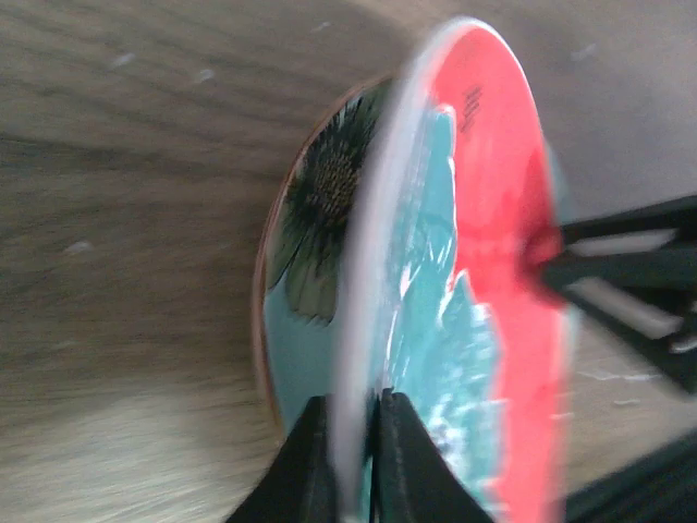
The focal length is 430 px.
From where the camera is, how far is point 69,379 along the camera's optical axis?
5.01 inches

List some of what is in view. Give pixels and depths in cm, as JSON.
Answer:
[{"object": "plate", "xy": [468, 271], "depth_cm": 20.0}]

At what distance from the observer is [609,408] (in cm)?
30.7

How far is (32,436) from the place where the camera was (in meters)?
0.122

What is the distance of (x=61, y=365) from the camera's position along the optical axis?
0.126m

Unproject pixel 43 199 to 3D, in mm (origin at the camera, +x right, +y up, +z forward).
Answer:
(-92, 19, 125)

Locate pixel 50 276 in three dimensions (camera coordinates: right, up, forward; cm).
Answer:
(-9.0, -0.3, 12.5)

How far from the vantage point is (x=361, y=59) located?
19.1 cm

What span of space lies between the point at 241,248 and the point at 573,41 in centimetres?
27.9

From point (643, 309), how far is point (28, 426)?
0.235 m

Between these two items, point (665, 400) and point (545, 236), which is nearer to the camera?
point (545, 236)

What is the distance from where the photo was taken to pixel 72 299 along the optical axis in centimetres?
12.8

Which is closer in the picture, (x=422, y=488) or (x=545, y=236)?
(x=422, y=488)

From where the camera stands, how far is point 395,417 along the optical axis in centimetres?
7.8

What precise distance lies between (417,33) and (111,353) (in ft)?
0.640

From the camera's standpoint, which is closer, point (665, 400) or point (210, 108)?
point (210, 108)

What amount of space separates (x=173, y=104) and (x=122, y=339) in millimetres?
81

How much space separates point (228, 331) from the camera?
154mm
